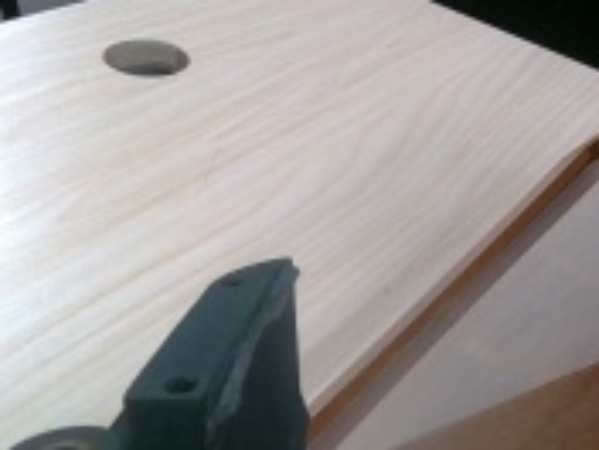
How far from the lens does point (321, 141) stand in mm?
422

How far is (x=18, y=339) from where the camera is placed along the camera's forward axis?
29.1 centimetres

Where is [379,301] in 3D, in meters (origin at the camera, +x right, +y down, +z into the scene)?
(0.036, 0.033, 0.320)

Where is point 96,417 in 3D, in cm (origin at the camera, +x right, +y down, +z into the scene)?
(-6.8, 6.6, 26.4)

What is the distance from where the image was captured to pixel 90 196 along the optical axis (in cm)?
36.4

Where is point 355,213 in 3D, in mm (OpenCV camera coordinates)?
(29, -6, 371)

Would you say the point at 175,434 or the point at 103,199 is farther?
the point at 103,199

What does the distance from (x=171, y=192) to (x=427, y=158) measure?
0.468ft

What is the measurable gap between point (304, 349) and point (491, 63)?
12.62 inches

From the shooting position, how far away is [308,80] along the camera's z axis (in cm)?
47.7

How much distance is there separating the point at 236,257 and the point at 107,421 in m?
0.099

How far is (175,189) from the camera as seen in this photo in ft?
1.224

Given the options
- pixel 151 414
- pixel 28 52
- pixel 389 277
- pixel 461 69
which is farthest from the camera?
pixel 461 69

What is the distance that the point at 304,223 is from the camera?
360mm

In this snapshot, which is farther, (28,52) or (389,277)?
(28,52)

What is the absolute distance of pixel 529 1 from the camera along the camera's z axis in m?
1.060

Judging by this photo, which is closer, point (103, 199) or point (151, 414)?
point (151, 414)

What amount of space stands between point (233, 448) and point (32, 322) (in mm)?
236

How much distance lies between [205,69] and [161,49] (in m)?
0.036

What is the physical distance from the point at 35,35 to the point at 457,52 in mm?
279

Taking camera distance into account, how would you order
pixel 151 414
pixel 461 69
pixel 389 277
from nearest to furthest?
1. pixel 151 414
2. pixel 389 277
3. pixel 461 69

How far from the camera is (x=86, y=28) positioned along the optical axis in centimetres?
50.1

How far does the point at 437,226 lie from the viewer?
0.368 meters
